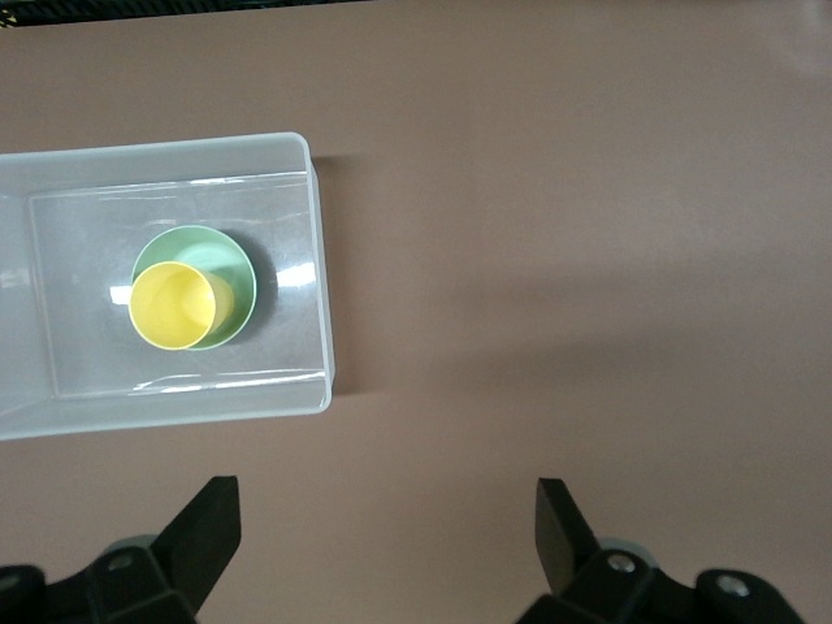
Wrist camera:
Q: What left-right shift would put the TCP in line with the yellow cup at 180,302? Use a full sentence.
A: The side offset from the fingertips to the yellow cup at 180,302 works out to 22.8 cm to the left.
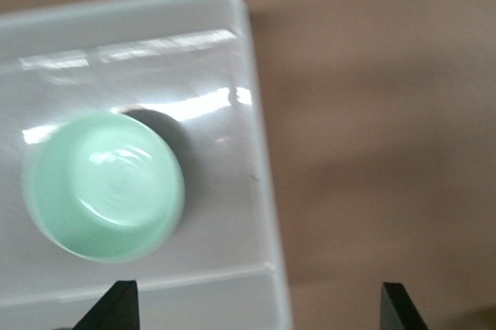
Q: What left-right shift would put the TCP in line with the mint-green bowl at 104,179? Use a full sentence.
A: The side offset from the fingertips to the mint-green bowl at 104,179 works out to 15.2 cm to the left.
